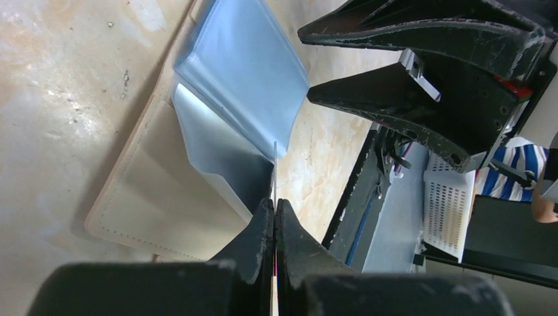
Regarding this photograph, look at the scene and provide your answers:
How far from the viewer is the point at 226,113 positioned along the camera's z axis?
0.541 ft

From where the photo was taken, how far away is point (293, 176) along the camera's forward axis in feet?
0.820

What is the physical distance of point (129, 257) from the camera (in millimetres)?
133

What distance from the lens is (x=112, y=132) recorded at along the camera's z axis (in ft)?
0.402

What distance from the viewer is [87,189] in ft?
0.380

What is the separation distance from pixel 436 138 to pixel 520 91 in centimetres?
5.4

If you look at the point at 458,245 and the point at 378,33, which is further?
the point at 458,245

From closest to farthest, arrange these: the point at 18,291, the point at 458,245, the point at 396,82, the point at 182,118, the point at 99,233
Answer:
the point at 18,291
the point at 99,233
the point at 182,118
the point at 396,82
the point at 458,245

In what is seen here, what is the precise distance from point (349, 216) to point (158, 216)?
0.876ft

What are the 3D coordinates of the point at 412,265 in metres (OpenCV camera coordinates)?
(0.344, 0.279, 0.822)

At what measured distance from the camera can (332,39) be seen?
193 millimetres

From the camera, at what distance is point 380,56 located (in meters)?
0.420

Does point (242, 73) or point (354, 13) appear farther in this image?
point (354, 13)

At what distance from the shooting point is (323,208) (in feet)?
1.014

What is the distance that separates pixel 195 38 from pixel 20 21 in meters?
0.064

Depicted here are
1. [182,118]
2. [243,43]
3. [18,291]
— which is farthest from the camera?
[243,43]

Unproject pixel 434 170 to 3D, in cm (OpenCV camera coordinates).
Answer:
(38.9, 3.1, 80.4)

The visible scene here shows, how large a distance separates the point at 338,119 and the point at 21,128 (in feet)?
0.859

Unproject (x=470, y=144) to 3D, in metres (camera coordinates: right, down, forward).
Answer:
(0.115, -0.008, 0.194)

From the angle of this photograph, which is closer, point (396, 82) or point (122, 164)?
point (122, 164)

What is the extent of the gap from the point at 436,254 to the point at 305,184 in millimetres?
934

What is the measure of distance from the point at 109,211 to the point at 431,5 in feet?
0.645

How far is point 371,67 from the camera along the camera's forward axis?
1.287ft
